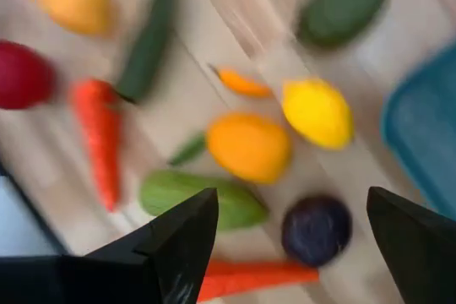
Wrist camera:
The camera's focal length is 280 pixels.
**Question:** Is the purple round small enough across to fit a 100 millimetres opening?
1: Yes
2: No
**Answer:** 1

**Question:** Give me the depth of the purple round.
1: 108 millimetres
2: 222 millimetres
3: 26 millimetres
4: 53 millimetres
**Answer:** 2

